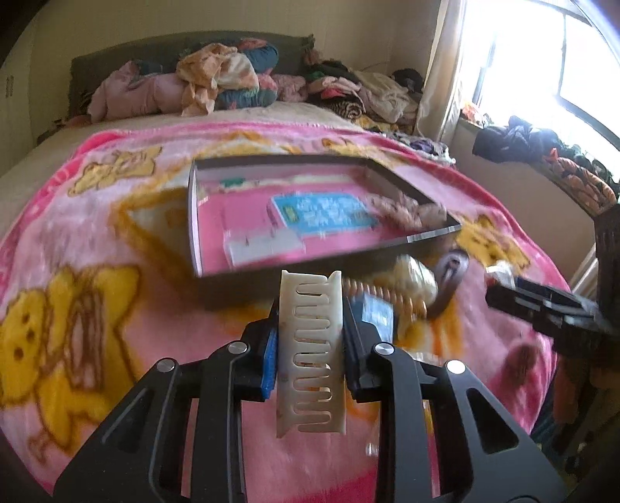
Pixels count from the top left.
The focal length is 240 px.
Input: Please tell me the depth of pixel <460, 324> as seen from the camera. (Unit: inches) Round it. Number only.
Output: 8
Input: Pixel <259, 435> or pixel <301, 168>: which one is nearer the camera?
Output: pixel <259, 435>
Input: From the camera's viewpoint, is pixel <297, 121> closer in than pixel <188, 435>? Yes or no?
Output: No
